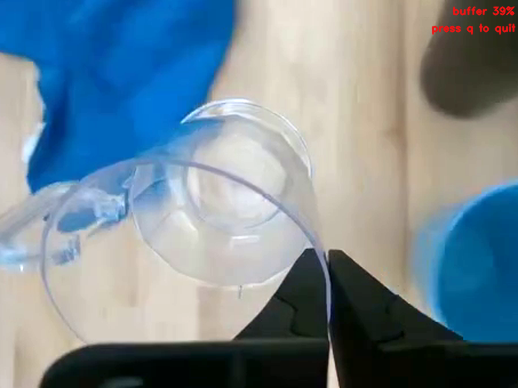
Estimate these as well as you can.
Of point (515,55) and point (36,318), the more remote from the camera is point (36,318).
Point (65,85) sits 11.1 inches from the camera.
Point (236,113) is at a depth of 10.2 inches.
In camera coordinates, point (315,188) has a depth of 9.6 inches.
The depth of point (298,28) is 10.1 inches.
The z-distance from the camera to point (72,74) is 11.1 inches.
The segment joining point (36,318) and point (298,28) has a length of 11.0 inches.
